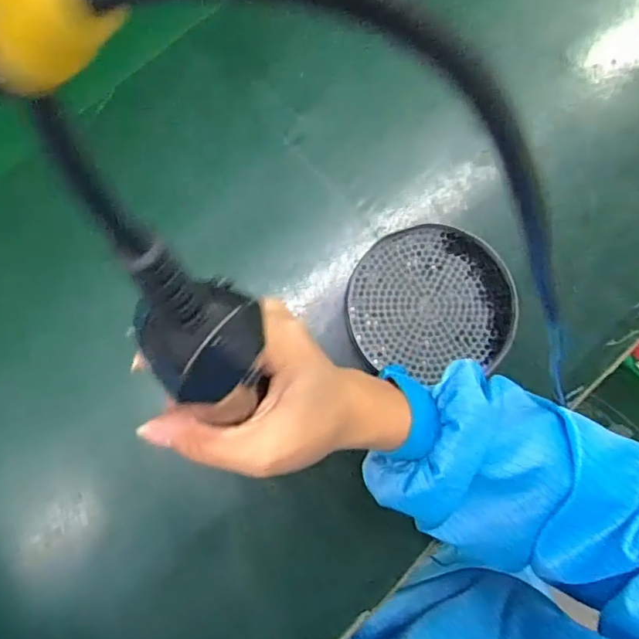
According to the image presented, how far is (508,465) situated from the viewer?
1.025 ft

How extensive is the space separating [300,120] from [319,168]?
3.8cm

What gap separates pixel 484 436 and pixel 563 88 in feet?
0.938

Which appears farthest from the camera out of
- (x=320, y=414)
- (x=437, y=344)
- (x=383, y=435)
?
(x=437, y=344)

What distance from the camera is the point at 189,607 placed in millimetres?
374

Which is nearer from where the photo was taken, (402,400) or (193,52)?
(402,400)

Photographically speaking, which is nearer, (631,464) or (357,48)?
(631,464)

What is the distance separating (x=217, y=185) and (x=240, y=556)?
10.08 inches

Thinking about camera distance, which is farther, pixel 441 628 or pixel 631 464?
pixel 441 628

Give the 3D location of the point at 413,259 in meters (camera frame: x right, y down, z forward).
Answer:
(0.066, -0.043, 0.387)

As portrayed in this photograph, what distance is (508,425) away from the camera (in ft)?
1.012

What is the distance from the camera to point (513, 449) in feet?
1.021

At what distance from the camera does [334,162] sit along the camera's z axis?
396mm

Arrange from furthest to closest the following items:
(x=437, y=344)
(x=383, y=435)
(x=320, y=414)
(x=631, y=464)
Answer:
(x=437, y=344)
(x=631, y=464)
(x=383, y=435)
(x=320, y=414)

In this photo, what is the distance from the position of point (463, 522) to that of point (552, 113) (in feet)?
0.974

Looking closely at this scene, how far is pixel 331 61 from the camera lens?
39.6cm

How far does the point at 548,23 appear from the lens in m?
0.427

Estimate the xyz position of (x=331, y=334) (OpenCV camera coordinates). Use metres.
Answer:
(0.008, 0.010, 0.383)

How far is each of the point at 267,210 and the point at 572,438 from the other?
0.245 m

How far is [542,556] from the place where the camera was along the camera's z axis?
348 mm

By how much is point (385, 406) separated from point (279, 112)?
0.231 metres

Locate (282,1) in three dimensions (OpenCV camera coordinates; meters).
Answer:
(-0.028, -0.241, 0.402)

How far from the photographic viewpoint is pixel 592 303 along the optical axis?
0.403 m
